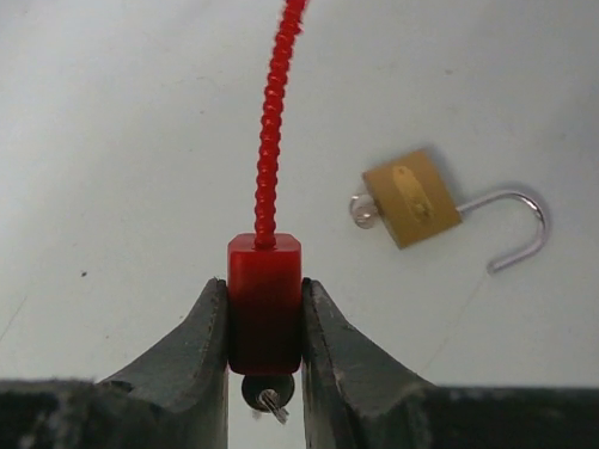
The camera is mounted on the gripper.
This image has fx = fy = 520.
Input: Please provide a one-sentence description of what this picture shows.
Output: A dark two-fingered gripper holds a red rectangular object with a red ridged cord extending upward, above a pale surface on which an open brass-coloured padlock lies.
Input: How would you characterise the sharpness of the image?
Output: Somewhat soft and slightly blurred
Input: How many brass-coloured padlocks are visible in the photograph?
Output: One
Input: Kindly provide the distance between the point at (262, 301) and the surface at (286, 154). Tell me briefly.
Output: approx 309 millimeters
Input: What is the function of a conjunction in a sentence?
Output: A conjunction joins words, phrases or clauses together.
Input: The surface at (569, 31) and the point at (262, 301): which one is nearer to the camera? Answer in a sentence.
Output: Pretty sure it's the point at (262, 301).
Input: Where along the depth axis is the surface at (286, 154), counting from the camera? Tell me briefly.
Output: 426 millimeters, roughly.
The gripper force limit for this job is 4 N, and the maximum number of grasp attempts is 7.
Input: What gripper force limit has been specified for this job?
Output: 4 N
